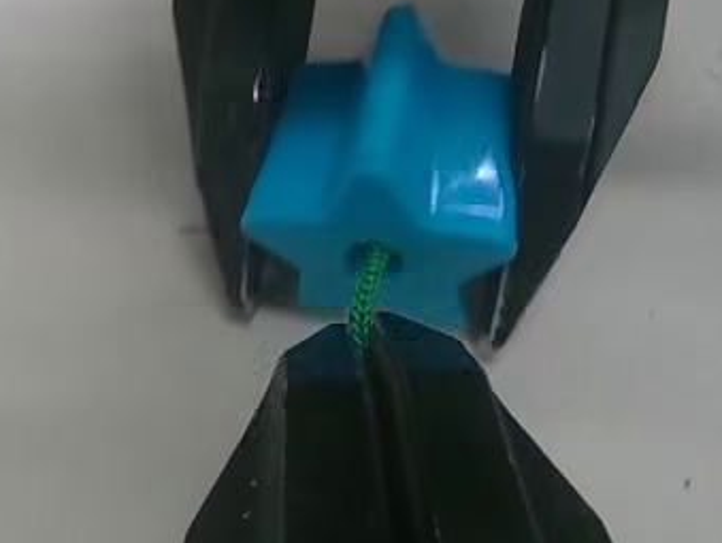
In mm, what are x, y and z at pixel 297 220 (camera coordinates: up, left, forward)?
(6, 8, 100)

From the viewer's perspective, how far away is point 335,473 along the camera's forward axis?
6.5cm

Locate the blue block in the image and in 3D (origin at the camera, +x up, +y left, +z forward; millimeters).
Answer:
(384, 194), at (9, -2, 96)

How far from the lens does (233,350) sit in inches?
4.52

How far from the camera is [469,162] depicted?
104 millimetres

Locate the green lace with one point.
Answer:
[367, 288]

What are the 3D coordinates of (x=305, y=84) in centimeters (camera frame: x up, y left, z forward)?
(2.5, 0.8, 11.3)

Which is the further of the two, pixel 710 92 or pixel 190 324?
pixel 710 92

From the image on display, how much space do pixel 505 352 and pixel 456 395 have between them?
0.048 m

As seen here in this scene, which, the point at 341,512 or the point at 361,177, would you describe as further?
the point at 361,177

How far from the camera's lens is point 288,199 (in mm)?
102

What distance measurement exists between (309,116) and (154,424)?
0.045m

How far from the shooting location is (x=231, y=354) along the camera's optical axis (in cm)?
11.4

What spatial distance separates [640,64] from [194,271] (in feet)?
0.215

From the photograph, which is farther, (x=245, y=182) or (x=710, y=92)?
(x=710, y=92)

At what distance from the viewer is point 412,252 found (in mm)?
104

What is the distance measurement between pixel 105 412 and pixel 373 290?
0.039 m

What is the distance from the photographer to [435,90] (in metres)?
0.108

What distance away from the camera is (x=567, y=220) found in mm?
108
